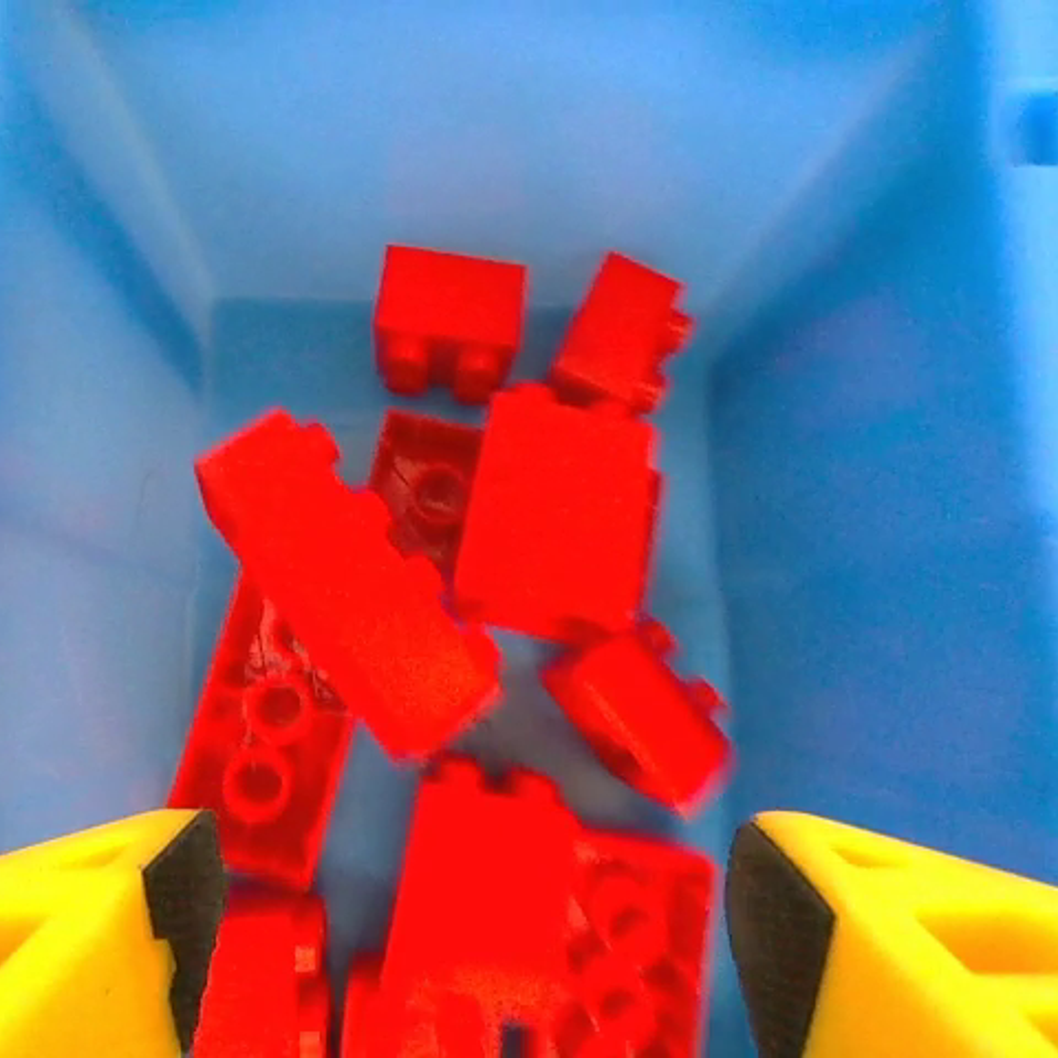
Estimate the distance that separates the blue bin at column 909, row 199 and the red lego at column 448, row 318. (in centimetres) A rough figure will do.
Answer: 9 centimetres
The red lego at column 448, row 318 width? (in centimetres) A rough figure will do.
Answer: 3 centimetres
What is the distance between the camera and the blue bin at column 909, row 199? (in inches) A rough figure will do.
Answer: 5 inches
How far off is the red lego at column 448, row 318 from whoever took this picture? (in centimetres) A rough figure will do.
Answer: 19 centimetres
